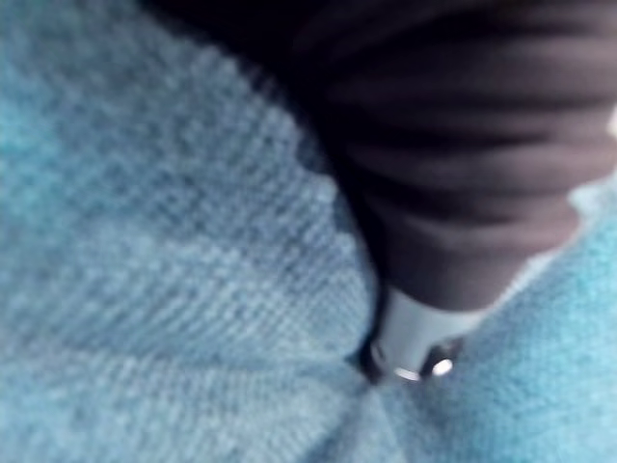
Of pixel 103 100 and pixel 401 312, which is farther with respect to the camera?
pixel 401 312

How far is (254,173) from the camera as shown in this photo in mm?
63

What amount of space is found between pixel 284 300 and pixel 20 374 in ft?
0.16

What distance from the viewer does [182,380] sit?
0.243 ft

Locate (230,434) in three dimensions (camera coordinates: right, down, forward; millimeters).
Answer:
(-23, 52, 78)

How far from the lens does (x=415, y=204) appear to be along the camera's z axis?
2.51 inches

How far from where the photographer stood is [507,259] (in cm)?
6.9

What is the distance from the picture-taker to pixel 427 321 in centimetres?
8.7

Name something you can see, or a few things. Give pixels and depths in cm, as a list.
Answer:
- teal weave (145, 290): 5.2 cm

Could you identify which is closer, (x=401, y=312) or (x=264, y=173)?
(x=264, y=173)

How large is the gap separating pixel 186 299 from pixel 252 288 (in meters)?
0.02

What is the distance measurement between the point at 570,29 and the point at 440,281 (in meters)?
0.06

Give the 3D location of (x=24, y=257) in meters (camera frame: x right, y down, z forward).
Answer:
(-0.041, 0.002, 0.041)

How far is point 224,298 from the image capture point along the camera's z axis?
0.06 meters

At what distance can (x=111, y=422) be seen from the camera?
0.200 ft

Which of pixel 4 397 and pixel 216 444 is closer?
pixel 4 397

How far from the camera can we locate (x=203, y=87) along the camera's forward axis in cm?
5.2

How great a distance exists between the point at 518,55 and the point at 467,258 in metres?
0.04
